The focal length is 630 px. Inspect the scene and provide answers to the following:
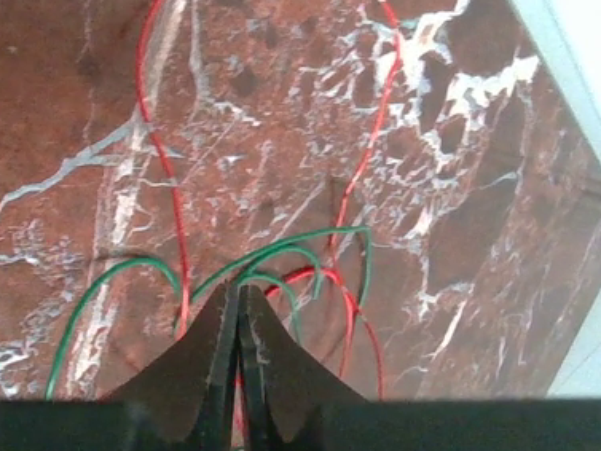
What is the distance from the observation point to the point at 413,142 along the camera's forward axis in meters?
0.278

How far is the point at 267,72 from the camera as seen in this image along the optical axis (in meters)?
0.192

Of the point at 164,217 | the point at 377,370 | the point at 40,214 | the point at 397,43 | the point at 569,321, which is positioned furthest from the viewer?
the point at 569,321

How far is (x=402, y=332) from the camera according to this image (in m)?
0.350

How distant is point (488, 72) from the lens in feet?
0.997

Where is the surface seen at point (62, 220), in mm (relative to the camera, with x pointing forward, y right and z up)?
(157, -62, 1)

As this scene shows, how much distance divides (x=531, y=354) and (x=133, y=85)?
0.519 metres

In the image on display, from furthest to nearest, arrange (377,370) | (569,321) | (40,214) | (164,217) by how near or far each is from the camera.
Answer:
(569,321)
(377,370)
(164,217)
(40,214)

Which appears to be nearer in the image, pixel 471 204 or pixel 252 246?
pixel 252 246

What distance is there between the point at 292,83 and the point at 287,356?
4.91 inches

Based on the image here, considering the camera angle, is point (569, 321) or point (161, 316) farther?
point (569, 321)

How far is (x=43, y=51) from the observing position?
0.136 metres

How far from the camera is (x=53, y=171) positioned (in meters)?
0.149

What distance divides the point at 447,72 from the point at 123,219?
16.6 cm

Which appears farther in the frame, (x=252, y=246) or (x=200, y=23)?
(x=252, y=246)

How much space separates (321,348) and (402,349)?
0.087m

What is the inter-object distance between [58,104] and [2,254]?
39 millimetres

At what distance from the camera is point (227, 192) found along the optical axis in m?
0.200

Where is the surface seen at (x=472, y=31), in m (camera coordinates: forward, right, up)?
(0.279, 0.075, 0.085)

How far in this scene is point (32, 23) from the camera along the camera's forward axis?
131 mm

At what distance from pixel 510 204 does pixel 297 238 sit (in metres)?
0.207

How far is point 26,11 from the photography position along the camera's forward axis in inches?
5.08

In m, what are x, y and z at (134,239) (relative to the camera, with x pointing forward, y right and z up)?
(0.178, -0.048, -0.004)
